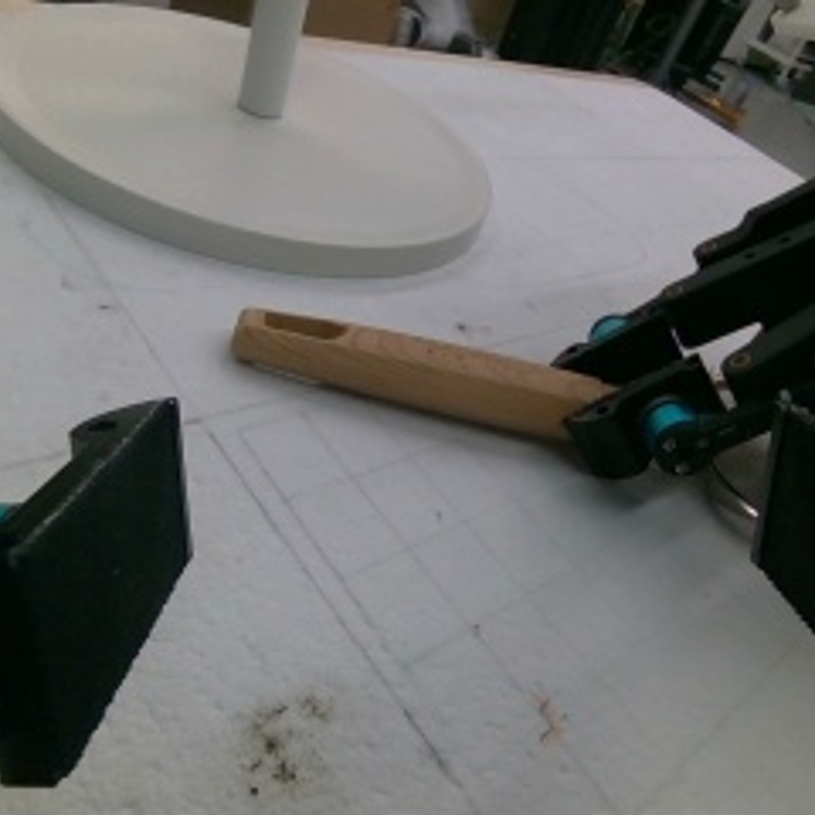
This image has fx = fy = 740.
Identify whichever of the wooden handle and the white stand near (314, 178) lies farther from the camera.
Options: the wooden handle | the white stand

the white stand

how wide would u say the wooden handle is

0.8 inches

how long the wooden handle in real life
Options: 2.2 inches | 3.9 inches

3.9 inches

